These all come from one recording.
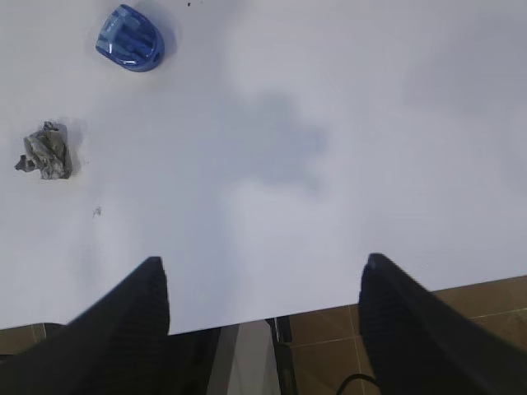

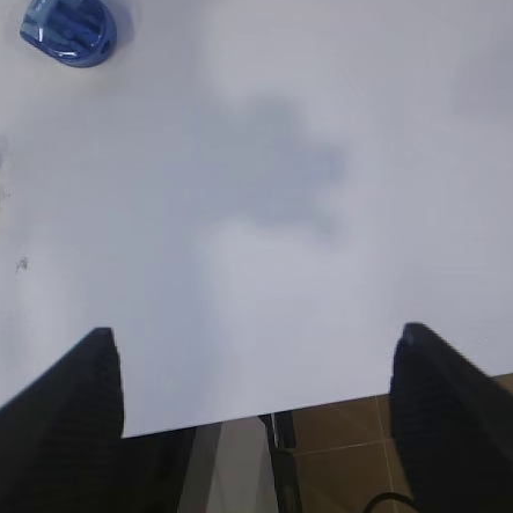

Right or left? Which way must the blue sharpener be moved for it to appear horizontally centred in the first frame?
Right.

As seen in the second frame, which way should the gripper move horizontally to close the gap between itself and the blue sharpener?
Left.

